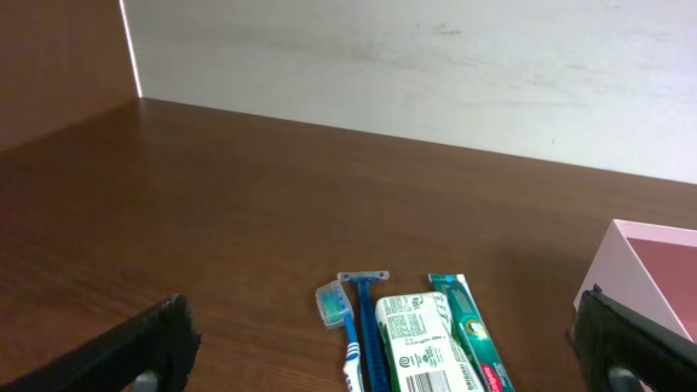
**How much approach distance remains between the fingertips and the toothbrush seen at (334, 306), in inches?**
Approximately 6.4 inches.

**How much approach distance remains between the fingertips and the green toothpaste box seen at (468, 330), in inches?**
Approximately 5.6 inches.

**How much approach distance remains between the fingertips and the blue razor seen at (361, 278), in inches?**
Approximately 7.9 inches.

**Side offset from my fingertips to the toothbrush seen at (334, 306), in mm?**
Maybe 41 millimetres to the left.

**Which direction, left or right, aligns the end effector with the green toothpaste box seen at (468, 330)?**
Should be right.

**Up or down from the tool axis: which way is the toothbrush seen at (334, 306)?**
In the tool frame, pointing straight at the toothbrush seen at (334, 306) requires the gripper to move down.

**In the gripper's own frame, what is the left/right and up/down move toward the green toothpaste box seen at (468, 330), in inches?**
The gripper should go 2.5 inches to the right and 6.4 inches down.

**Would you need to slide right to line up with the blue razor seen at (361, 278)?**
No

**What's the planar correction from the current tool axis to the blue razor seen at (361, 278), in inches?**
The in-plane displacement from the gripper axis to the blue razor seen at (361, 278) amounts to 0.9 inches to the left and 6.4 inches down.

